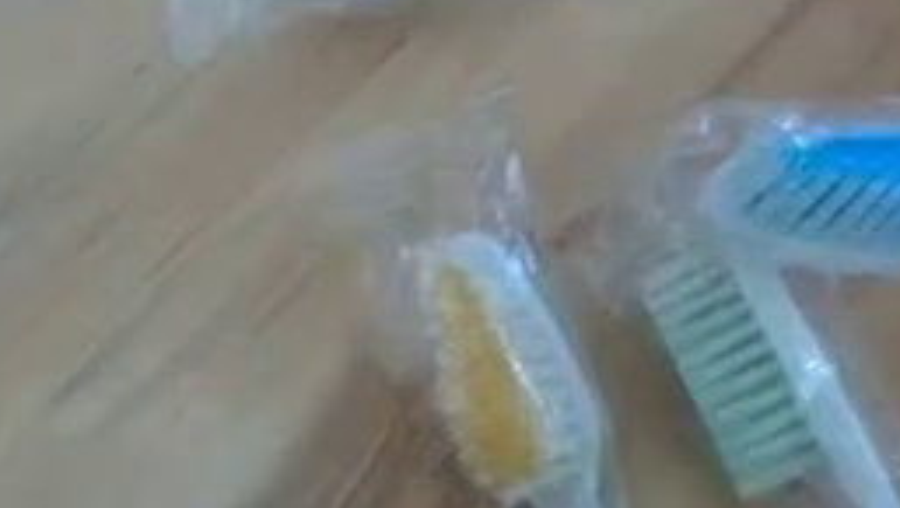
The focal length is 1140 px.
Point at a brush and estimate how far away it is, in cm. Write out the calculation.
Position in the image: (761, 380)
Endpoints: (727, 468), (853, 400)
Size in the image = sqrt((853 - 727)**2 + (468 - 400)**2) = 143 px
True size ~ 1.7 cm
Depth = focal length * true size / size in the image = 1140 * 1.7 / 143 = 13.6 cm
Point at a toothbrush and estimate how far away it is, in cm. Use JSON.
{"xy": [520, 411], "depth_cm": 12.7}
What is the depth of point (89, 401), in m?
0.125
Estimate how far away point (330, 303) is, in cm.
13.1
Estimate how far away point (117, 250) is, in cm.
12.9
